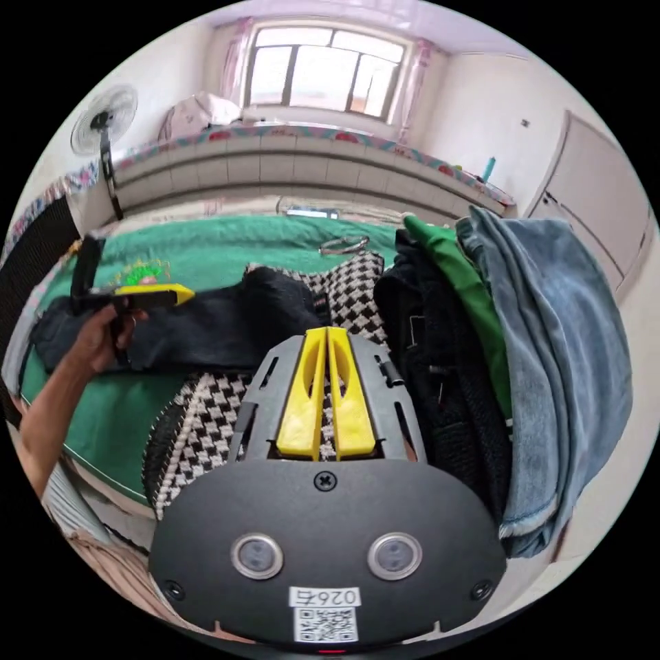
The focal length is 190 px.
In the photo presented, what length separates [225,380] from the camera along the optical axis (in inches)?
10.59

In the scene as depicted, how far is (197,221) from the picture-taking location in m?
0.562

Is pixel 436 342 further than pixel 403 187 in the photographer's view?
No

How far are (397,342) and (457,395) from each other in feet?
0.368

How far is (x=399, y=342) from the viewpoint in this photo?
0.260m

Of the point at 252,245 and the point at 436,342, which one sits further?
the point at 252,245

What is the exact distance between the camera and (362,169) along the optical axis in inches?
46.59

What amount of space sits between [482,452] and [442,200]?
2077mm

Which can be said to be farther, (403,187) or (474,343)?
(403,187)

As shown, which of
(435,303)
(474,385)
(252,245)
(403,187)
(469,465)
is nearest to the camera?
(469,465)

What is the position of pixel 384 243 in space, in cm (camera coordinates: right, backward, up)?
(18.6, -63.2, 32.2)

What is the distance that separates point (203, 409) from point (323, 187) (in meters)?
1.652

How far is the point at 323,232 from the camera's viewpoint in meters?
0.597

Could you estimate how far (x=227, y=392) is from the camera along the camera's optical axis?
0.858 feet

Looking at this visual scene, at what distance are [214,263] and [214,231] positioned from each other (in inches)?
7.31

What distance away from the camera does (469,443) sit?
0.146m

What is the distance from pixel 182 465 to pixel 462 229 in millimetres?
512

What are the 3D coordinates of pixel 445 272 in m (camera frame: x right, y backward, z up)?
(0.142, -0.212, 0.077)

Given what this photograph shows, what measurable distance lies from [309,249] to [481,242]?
1.622 feet

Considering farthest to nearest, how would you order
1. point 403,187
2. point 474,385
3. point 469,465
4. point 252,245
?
point 403,187 > point 252,245 > point 474,385 > point 469,465

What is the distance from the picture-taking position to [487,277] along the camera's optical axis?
0.185 metres

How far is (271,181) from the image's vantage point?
1178mm

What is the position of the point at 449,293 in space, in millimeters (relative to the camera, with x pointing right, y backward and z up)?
(147, -213, 51)
